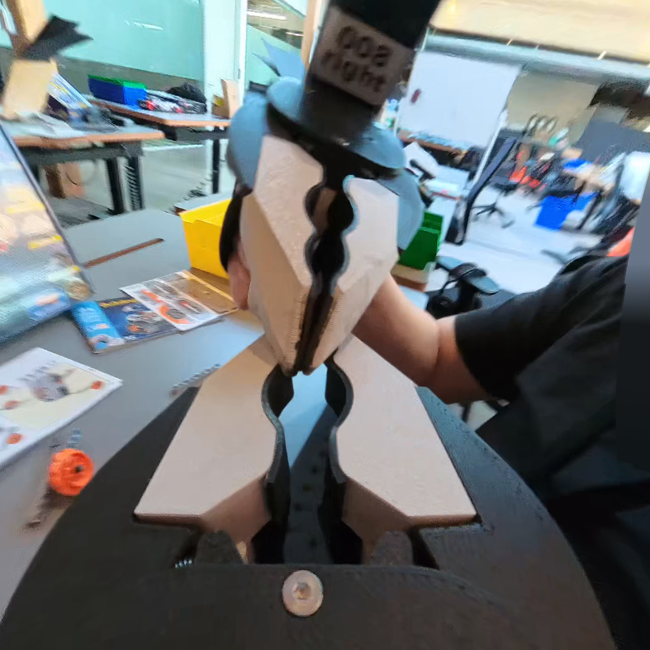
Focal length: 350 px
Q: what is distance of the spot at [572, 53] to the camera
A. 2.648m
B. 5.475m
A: B
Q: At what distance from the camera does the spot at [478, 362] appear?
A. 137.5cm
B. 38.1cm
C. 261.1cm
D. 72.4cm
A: B
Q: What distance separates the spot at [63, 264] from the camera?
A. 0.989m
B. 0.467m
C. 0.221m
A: B
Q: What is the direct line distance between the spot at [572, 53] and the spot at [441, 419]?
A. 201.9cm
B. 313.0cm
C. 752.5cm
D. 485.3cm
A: C
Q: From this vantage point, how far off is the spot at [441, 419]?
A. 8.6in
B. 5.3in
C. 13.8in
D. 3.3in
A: D
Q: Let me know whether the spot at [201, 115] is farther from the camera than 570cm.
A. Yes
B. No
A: B
